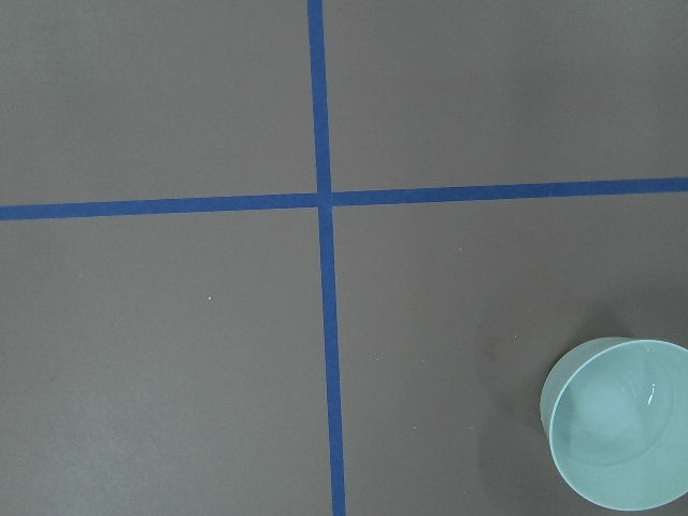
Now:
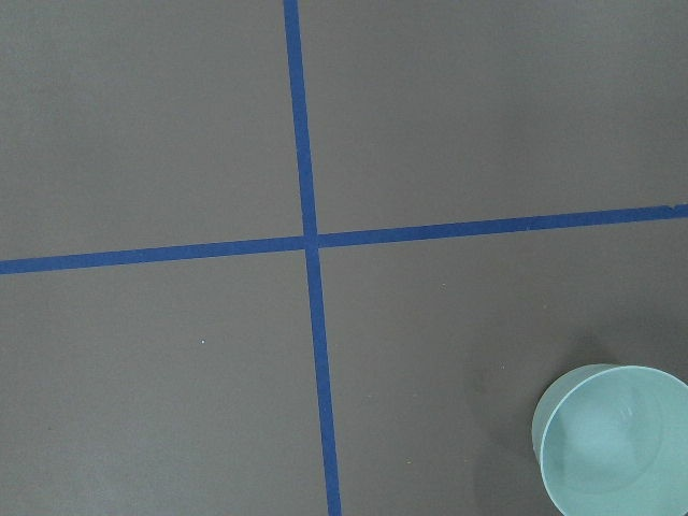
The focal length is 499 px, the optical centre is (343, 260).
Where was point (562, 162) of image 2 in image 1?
[590, 127]
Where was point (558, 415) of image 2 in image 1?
[569, 388]
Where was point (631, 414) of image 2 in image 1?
[642, 388]
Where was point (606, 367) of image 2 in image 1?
[621, 340]
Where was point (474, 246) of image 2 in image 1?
[493, 211]
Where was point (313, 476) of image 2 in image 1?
[317, 437]
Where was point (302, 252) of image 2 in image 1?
[315, 209]
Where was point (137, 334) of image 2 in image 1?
[141, 288]
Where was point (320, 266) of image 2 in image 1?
[333, 225]
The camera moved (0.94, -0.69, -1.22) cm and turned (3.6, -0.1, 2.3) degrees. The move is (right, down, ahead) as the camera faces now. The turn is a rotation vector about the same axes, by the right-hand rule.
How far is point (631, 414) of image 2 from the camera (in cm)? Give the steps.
Same point in image 1: (642, 388)
Lens distortion: small
With the camera's turn undone = (642, 388) rotated by (-3.6, 0.1, -2.3) degrees = (654, 410)
Shift in x = 654 − 631 = 23 px
Pixels from centre = 654 − 343 = 311 px
Depth = (focal length × move right − pixels from centre × move ahead) / shift = (499 × 0.94 − 311 × (-1.22)) / 23 = (469.06 − (-379.42)) / 23 = 848.48 / 23 = 36.9 cm
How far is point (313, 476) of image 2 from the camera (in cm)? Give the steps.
Same point in image 1: (317, 437)
Lens distortion: small
With the camera's turn undone = (317, 437) rotated by (-3.6, 0.1, -2.3) degrees = (325, 474)
Shift in x = 325 − 313 = 12 px
Pixels from centre = 325 − 343 = -18 px
Depth = (focal length × move right − pixels from centre × move ahead) / shift = (499 × 0.94 − (-18) × (-1.22)) / 12 = (469.06 − 21.96) / 12 = 447.1 / 12 = 37.3 cm
